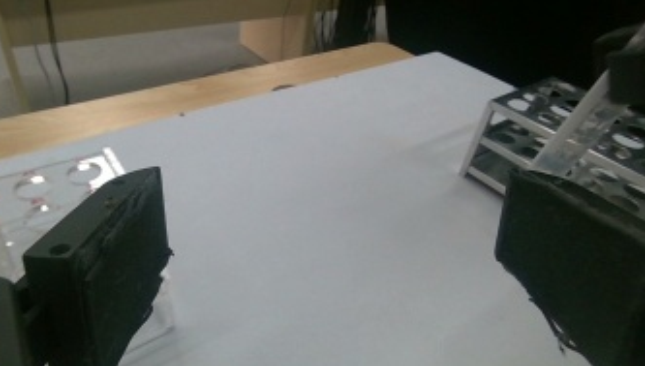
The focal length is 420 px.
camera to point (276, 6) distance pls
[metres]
~1.67 m
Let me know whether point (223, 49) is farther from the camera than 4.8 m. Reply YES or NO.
NO
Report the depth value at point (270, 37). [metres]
~2.02 m
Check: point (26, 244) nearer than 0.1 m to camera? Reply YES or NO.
NO
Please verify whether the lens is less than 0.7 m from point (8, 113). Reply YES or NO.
NO
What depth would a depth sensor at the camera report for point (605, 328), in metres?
~0.07 m
